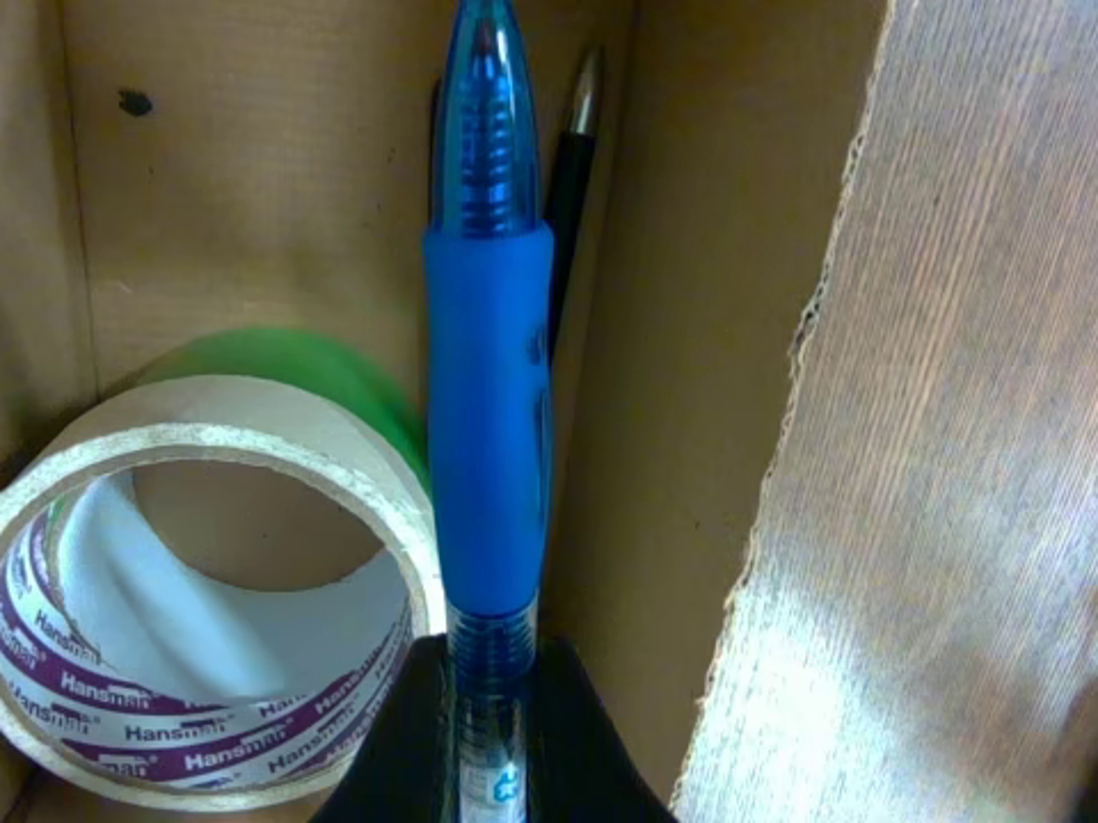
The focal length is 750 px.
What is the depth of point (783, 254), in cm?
11.0
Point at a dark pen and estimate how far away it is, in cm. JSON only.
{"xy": [577, 138], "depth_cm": 18.3}
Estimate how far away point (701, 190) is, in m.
0.14
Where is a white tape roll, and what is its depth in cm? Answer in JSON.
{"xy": [179, 686], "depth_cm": 17.4}
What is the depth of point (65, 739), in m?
0.15
